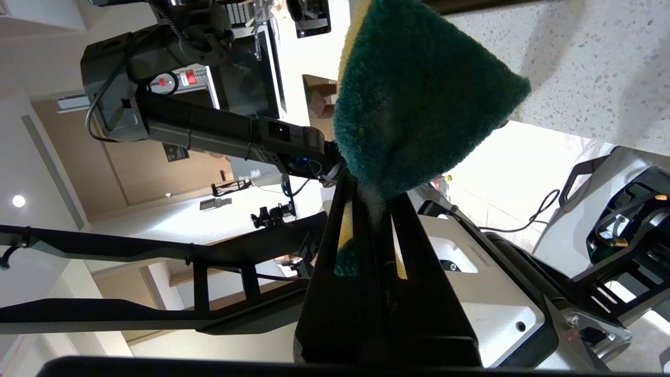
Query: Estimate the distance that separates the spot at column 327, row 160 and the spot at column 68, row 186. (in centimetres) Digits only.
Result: 350.0
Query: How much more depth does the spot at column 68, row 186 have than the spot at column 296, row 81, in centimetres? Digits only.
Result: 180.4
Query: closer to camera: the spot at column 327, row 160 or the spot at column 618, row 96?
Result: spot at column 618, row 96
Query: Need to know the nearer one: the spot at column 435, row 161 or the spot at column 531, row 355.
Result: spot at column 435, row 161
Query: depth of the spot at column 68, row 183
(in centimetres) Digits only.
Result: 311.2
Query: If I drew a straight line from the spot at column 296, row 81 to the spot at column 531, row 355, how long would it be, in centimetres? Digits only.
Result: 118.1
